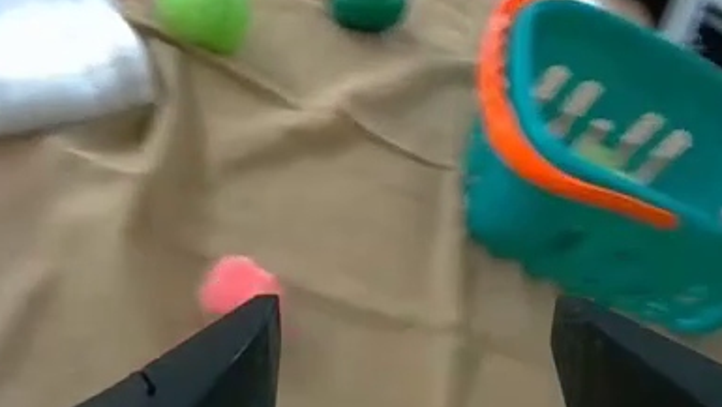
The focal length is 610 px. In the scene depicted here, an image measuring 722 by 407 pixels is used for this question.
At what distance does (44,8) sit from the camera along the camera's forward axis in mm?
295

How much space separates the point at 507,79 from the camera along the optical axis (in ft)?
1.017

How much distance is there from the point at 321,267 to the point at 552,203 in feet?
0.379

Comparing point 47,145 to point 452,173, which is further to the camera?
point 452,173

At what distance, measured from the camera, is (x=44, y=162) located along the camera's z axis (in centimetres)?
26.5

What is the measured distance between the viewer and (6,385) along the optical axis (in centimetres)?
21.4

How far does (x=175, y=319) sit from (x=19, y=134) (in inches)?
4.29

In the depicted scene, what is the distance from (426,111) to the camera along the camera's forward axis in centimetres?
40.6

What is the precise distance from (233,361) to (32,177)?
0.733 feet

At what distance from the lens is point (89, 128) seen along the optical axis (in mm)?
279

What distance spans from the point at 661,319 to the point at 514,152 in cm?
16.6

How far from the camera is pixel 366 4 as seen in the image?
411mm

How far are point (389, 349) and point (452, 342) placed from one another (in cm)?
3.6

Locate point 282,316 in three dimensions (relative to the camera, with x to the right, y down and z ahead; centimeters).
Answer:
(-3.6, 5.1, 27.5)

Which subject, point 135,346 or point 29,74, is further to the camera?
point 29,74

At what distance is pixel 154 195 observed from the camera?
26.8 centimetres

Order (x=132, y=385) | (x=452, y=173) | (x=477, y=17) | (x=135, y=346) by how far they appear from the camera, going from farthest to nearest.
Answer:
(x=477, y=17), (x=452, y=173), (x=135, y=346), (x=132, y=385)

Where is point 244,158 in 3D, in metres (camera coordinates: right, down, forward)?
(-0.060, -0.023, 0.318)

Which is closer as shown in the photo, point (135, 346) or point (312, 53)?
point (135, 346)

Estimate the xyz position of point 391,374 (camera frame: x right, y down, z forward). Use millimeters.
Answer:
(14, 79, 280)

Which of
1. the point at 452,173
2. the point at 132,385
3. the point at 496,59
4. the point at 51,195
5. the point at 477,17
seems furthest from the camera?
the point at 477,17

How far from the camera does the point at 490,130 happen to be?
11.58 inches

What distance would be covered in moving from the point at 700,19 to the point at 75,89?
71.6cm
